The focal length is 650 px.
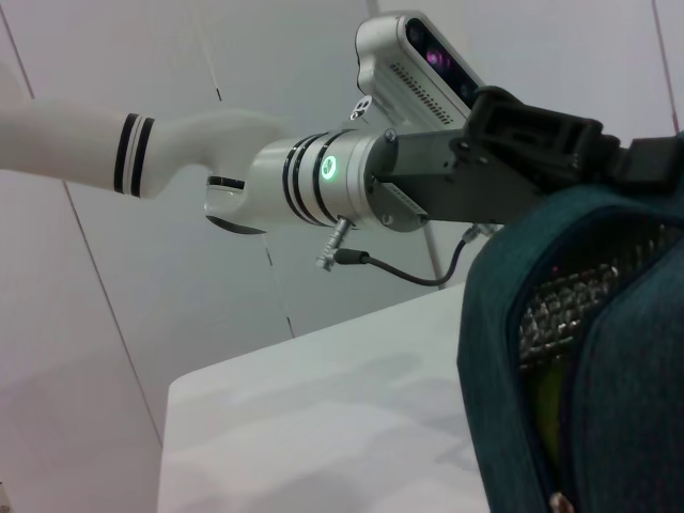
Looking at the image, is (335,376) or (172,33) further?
(172,33)

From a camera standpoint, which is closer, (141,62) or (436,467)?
(436,467)

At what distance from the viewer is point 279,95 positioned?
140.9 centimetres

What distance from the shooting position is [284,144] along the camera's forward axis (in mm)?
365

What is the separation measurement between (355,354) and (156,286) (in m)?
0.96

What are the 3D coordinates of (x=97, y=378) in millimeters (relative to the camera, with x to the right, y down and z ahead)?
(-582, 278, 1510)

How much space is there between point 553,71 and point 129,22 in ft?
3.04

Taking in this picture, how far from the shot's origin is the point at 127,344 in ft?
4.94

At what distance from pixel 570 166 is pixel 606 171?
0.045 feet

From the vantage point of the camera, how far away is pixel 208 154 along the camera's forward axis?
1.242 feet

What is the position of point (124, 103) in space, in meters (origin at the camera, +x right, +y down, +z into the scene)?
(-0.475, -0.329, 1.380)

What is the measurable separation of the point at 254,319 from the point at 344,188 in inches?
48.70

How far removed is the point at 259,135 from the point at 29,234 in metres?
1.24

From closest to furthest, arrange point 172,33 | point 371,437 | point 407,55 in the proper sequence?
point 407,55
point 371,437
point 172,33

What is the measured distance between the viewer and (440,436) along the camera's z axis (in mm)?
441

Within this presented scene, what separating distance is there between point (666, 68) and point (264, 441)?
20.01 inches

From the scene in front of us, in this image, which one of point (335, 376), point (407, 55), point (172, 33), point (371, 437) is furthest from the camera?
point (172, 33)

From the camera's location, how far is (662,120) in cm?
65.7

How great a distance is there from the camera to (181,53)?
1.37 m

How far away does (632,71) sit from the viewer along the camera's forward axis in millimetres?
674

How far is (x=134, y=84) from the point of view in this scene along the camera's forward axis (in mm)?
1374

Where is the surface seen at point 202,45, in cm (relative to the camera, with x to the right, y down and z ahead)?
(-30.9, -44.9, 137.1)

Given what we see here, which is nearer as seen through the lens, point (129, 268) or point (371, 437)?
point (371, 437)
